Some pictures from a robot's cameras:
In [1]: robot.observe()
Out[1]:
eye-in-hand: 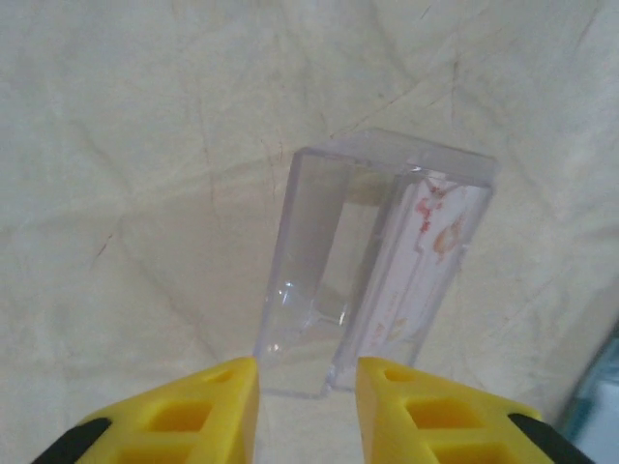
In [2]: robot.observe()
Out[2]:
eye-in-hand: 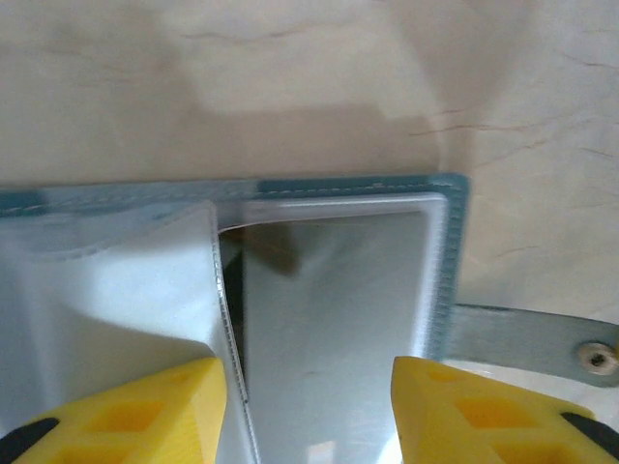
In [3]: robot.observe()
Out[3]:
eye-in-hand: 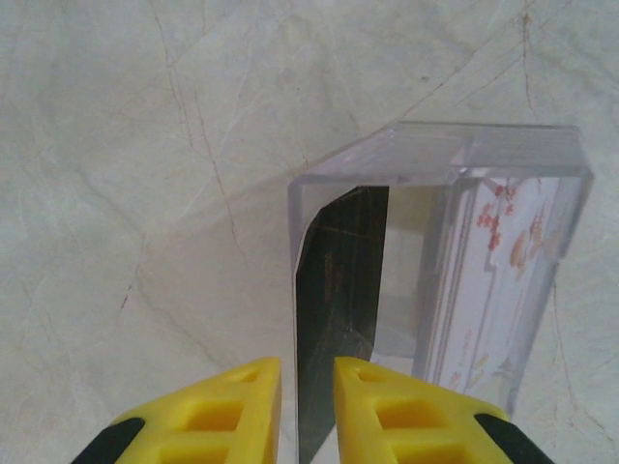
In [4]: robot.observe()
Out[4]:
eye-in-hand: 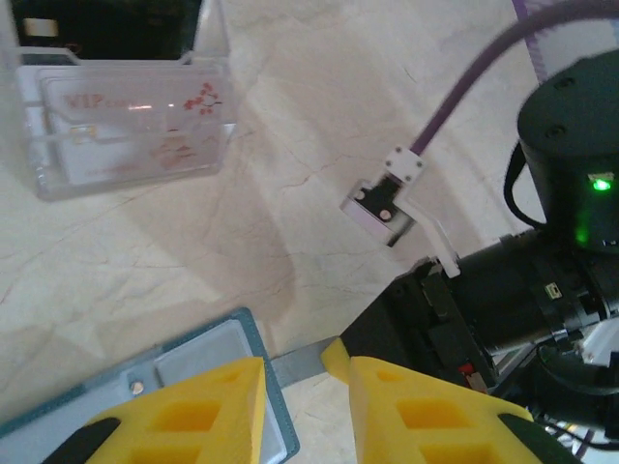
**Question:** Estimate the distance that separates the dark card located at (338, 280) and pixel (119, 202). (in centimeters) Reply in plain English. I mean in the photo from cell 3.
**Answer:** About 11.4 centimeters, straight-line.

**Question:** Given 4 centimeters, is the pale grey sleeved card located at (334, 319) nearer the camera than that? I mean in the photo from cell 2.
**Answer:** Nope.

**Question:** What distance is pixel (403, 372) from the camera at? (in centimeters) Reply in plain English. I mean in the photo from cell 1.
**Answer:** Maybe 7.9 centimeters.

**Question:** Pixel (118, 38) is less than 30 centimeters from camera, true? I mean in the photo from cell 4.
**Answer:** Yep.

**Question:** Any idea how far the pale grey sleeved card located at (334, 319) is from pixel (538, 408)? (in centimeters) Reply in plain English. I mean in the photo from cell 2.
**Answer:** Roughly 5.0 centimeters.

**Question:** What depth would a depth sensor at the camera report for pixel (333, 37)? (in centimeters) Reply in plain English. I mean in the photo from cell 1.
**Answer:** 15.5 centimeters from the camera.

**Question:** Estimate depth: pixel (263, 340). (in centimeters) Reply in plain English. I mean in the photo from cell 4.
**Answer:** That's 25.5 centimeters.

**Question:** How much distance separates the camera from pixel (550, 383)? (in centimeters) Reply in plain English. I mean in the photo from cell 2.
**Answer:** Its depth is about 16.1 centimeters.

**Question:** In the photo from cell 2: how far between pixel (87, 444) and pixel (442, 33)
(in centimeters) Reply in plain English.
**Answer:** Roughly 11.0 centimeters.

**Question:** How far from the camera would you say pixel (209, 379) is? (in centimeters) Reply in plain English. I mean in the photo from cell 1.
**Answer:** I'd estimate 7.7 centimeters.

